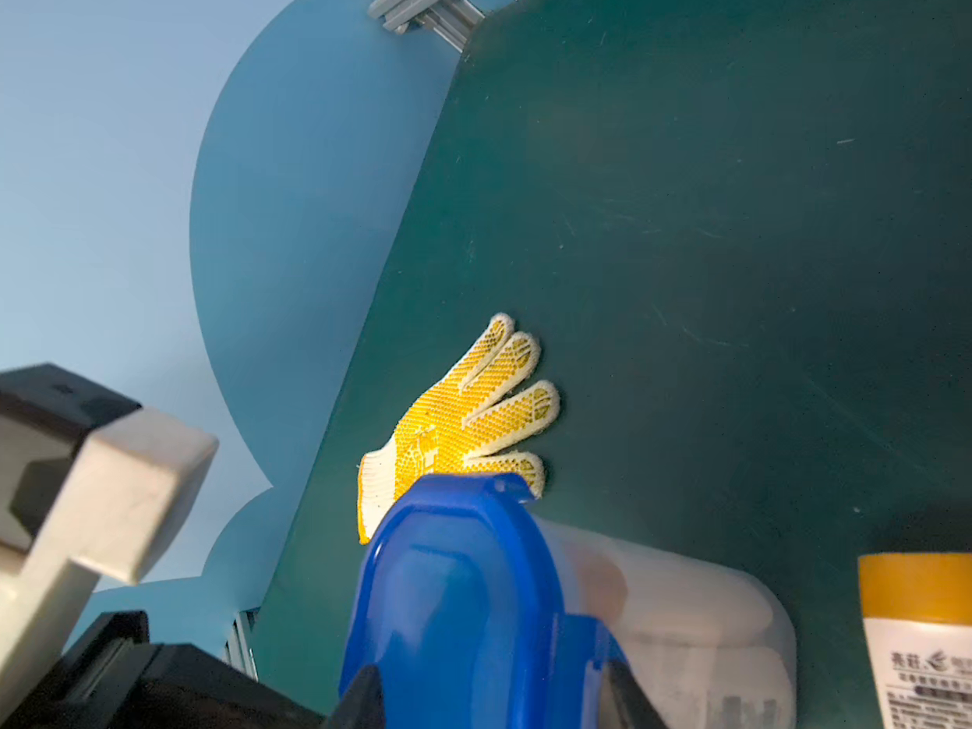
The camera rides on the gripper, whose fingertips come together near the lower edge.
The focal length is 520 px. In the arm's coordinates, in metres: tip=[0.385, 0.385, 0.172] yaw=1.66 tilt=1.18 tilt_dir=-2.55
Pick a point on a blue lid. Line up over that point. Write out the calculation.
Blue lid: pixel (459, 614)
Spot straight below the gripper: (523, 701)
Gap right in the picture ≈ -0.019 m
Gap up in the picture ≈ 0.016 m
Picture right, in the arm's axes = (cos(yaw), sin(yaw)) = (cos(1.66), sin(1.66)) = (-0.089, 0.996)
Picture up, in the arm's axes = (-sin(yaw), cos(yaw)) = (-0.996, -0.089)
Move = gap right × picture right + gap up × picture up = -0.019 × (-0.089, 0.996) + 0.016 × (-0.996, -0.089) = (-0.014, -0.020) m
Goal = tip + move = (0.385, 0.385) + (-0.014, -0.020) = (0.371, 0.365) m
Distance to move = √((-0.014)² + (-0.020)²) = 0.024 m
Lined up to begin with (within 0.02 m)? 0.024 ≥ 0.02, so no
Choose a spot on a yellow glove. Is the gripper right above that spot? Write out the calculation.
Yellow glove: pixel (454, 433)
Spot straight below the gripper: (523, 701)
Gap right in the picture ≈ -0.204 m
Gap up in the picture ≈ 0.164 m
Picture right, in the arm's axes = (cos(yaw), sin(yaw)) = (cos(1.66), sin(1.66)) = (-0.089, 0.996)
Picture up, in the arm's axes = (-sin(yaw), cos(yaw)) = (-0.996, -0.089)
Move = gap right × picture right + gap up × picture up = -0.204 × (-0.089, 0.996) + 0.164 × (-0.996, -0.089) = (-0.145, -0.218) m
Goal = tip + move = (0.385, 0.385) + (-0.145, -0.218) = (0.240, 0.167) m
Distance to move = √((-0.145)² + (-0.218)²) = 0.262 m
Lined up (within 0.02 m)? 0.262 ≥ 0.02, so no
